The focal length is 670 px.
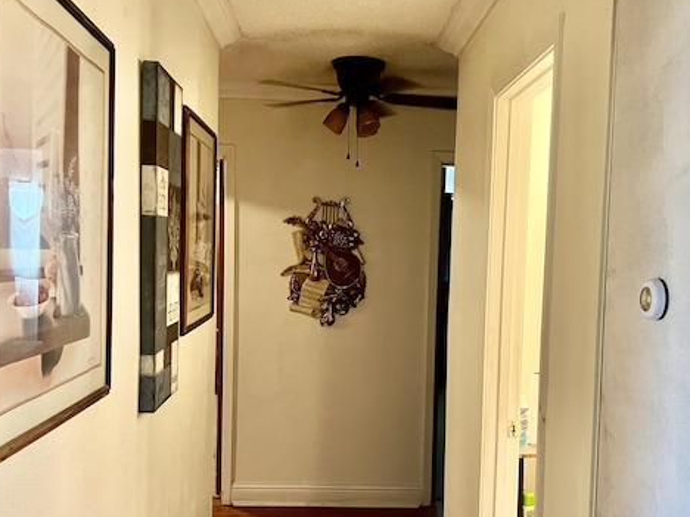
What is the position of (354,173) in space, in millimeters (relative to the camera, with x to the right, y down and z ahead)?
(54, -470, 3703)

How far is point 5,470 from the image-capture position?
0.92 metres

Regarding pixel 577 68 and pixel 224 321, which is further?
pixel 224 321

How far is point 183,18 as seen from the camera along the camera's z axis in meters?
2.10

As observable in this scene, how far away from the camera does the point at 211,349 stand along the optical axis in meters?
2.65

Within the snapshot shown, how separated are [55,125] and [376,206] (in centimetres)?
272

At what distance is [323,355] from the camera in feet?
12.3

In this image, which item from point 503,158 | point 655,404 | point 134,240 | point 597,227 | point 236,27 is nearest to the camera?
point 655,404

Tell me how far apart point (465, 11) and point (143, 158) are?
1363 mm

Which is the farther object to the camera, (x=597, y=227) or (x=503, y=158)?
(x=503, y=158)

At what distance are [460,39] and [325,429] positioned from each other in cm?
223

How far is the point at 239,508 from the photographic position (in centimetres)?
373

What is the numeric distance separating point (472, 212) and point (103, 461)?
5.28ft

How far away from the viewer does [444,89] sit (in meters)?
3.68

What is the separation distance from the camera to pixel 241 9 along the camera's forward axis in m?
2.54

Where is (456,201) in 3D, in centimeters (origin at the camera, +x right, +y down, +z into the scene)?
(47, -24, 283)

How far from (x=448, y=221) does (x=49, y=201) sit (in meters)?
2.92

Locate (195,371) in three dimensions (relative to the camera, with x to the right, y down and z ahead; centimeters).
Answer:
(-53, 40, 233)

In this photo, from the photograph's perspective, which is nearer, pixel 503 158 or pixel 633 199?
pixel 633 199

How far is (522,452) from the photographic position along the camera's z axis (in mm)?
2325

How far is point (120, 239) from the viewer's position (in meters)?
1.48

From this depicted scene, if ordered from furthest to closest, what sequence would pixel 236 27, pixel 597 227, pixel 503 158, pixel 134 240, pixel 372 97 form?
pixel 372 97 > pixel 236 27 > pixel 503 158 > pixel 134 240 > pixel 597 227

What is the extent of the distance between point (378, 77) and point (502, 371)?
1.79m
